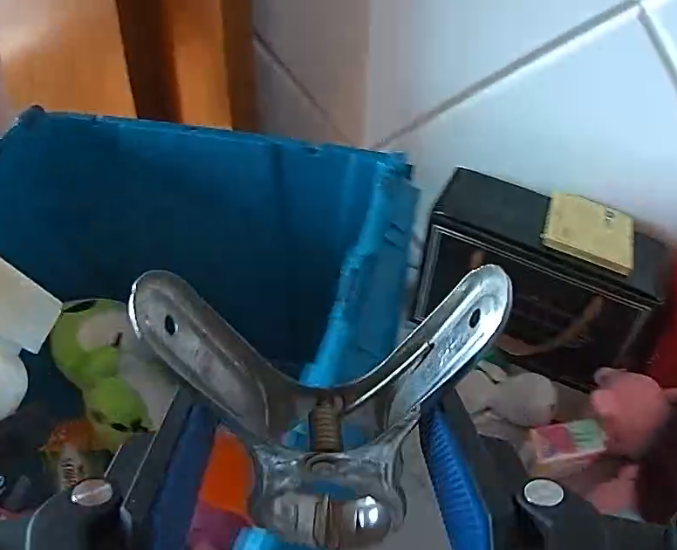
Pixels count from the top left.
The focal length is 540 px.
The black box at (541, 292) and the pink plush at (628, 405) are 159 mm apart.
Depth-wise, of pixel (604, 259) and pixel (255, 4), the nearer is pixel (604, 259).
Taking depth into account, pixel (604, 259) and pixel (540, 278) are 73 mm apart.
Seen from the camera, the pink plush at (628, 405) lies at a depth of 497 mm.
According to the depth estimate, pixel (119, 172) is 518 mm from the camera.
